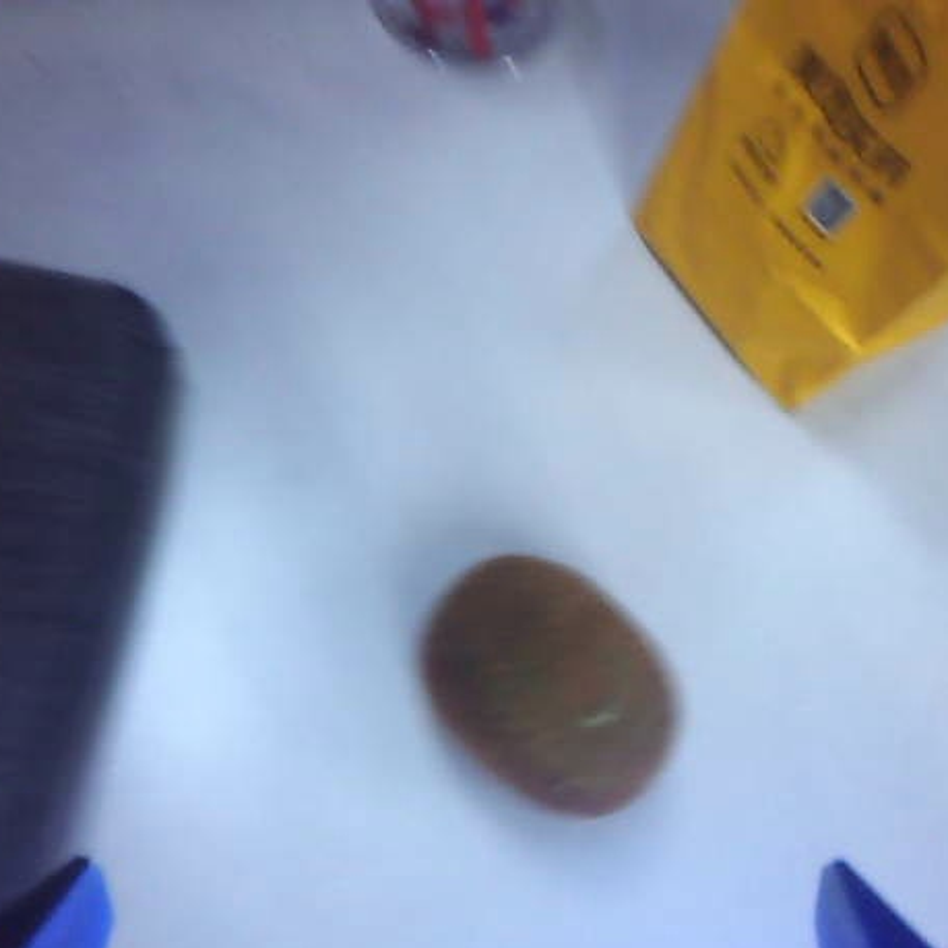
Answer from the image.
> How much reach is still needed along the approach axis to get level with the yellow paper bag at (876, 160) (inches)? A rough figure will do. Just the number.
7
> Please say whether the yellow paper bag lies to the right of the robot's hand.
yes
